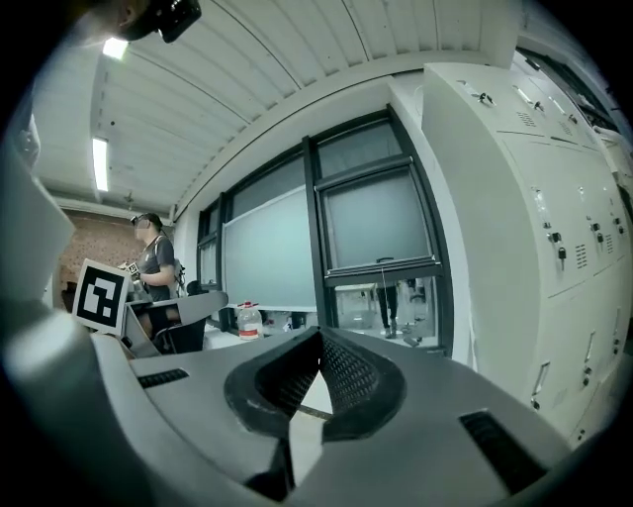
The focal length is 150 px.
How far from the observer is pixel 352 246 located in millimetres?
1172

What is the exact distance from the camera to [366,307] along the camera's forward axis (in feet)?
3.766

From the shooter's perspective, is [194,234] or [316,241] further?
[194,234]

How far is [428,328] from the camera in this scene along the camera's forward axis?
3.024ft

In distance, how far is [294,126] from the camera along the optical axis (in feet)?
4.106

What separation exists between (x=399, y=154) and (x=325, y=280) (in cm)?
115.3

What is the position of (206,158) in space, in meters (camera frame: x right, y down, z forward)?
(-1.660, -1.404, 1.663)

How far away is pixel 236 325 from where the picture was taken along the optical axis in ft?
5.974

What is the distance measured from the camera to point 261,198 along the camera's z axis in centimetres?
181.7

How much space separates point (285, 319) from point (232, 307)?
0.844 m

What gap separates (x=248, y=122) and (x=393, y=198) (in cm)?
181.9

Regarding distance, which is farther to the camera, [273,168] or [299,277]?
[273,168]

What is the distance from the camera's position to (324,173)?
1432 millimetres

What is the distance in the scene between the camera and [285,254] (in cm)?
145.4

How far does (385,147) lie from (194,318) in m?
1.682

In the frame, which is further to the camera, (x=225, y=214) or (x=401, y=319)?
(x=225, y=214)

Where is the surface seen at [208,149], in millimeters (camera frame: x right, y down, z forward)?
(-1521, -1445, 1512)
